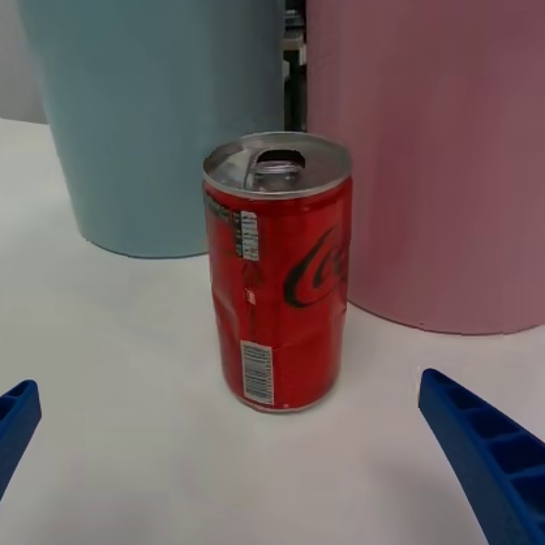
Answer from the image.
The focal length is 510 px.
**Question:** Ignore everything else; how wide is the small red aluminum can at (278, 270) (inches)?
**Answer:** Roughly 2.0 in.

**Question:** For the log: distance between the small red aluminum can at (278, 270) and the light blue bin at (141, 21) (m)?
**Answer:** Roughly 0.145 m.

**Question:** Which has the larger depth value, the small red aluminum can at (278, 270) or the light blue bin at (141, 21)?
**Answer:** The light blue bin.

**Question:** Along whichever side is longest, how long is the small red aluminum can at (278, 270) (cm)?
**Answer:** Roughly 11.1 cm.

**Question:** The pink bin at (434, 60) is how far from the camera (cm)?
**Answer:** Roughly 18.2 cm.

